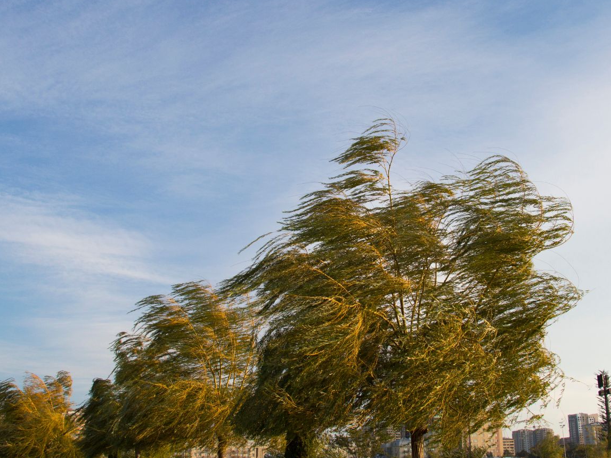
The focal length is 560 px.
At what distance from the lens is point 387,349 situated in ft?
42.8

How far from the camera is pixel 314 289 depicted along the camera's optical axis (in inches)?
481

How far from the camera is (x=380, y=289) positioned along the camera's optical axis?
1213cm

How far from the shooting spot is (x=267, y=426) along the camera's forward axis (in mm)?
14022

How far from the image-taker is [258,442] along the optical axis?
604 inches

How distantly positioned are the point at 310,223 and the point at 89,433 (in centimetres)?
2345

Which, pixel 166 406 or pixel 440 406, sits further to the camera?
pixel 166 406

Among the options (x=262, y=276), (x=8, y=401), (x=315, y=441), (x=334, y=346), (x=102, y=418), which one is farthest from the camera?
(x=8, y=401)

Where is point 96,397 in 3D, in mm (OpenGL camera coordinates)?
(-11641, -9380, -31324)

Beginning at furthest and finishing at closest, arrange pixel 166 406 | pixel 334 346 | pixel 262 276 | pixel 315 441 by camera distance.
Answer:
pixel 166 406
pixel 315 441
pixel 262 276
pixel 334 346

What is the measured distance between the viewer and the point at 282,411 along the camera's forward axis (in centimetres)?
1318

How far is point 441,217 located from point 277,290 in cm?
423

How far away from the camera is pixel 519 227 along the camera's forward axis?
12068mm

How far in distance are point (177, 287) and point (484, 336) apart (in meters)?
13.8

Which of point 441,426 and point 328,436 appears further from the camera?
point 328,436

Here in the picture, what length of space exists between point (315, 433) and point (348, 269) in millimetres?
4659

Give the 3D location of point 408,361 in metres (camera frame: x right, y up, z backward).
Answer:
(2.03, -2.62, -11.15)

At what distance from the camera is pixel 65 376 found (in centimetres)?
3834

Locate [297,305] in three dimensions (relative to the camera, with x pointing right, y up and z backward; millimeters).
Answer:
(-173, -1655, -12214)

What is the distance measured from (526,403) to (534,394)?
0.96ft

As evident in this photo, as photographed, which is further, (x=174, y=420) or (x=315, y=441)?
(x=174, y=420)

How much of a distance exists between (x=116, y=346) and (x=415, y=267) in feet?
58.6

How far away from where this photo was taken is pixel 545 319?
11999 mm
